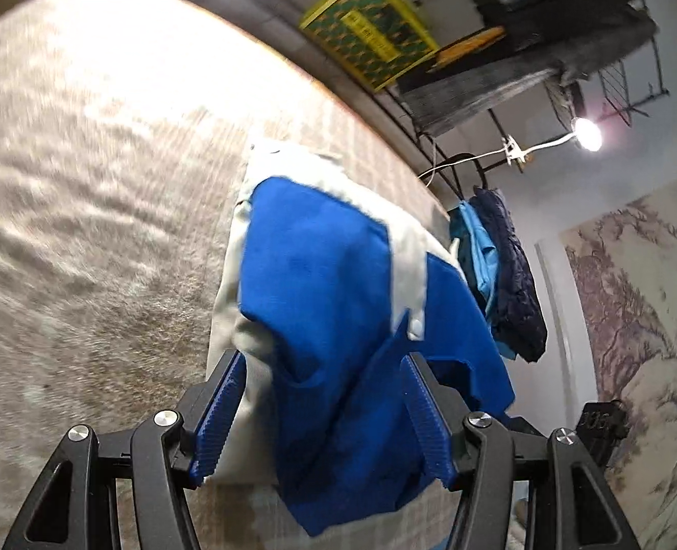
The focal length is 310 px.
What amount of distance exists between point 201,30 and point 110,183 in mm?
259

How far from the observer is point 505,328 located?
50.8 centimetres

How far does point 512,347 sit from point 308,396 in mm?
542

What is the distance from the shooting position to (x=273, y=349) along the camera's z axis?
0.168m

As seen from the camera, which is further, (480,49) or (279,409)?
(480,49)

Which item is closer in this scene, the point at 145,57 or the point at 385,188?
the point at 145,57

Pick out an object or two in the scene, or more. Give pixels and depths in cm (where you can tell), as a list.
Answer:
- clothes rack (550, 31)
- checked bed cover (64, 210): 13.7 cm

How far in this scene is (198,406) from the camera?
0.080 m

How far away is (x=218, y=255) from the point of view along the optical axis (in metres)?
0.218

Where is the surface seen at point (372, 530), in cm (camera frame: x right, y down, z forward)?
(3.8, 25.4, 23.6)

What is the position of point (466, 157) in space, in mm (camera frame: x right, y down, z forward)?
(616, -560, 1345)

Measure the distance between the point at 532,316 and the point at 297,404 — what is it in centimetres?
51.9

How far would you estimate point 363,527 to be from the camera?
228 millimetres

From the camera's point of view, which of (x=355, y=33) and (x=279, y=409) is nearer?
(x=279, y=409)

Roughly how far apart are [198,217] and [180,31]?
24.8 centimetres

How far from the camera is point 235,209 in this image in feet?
0.774

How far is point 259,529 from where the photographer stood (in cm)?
16.1

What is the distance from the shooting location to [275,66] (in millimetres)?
365
